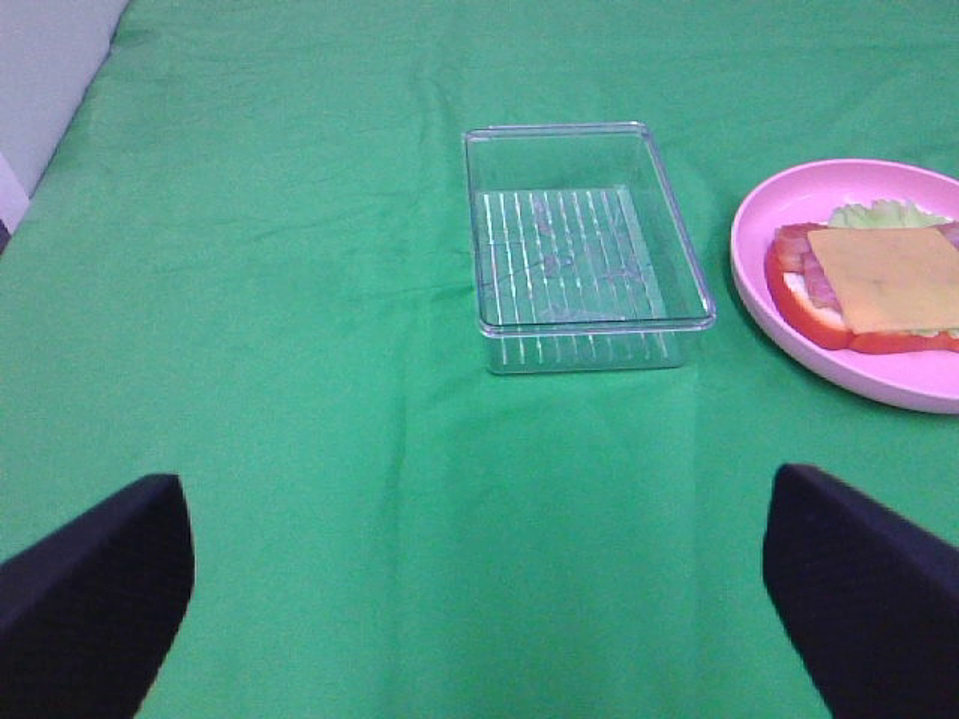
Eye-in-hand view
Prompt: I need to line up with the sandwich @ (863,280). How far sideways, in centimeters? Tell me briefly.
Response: About 24.3cm to the right, I think.

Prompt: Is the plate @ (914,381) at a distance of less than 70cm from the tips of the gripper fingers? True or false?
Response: True.

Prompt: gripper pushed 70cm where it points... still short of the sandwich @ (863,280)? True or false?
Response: False.

